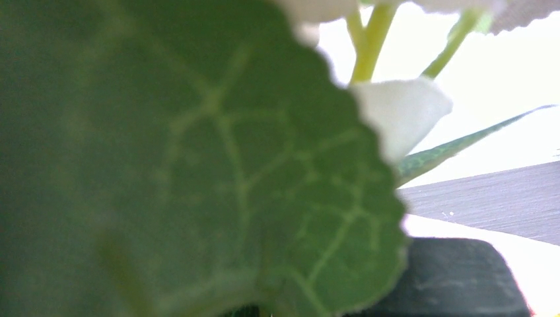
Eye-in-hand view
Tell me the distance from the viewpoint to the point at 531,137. 73.2 cm.
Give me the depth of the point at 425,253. 3.3 cm.
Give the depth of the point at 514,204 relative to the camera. 69.9 cm.
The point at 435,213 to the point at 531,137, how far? 32.2 cm.
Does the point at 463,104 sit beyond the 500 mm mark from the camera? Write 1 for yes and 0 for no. 1
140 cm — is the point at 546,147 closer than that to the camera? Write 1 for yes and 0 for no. 1
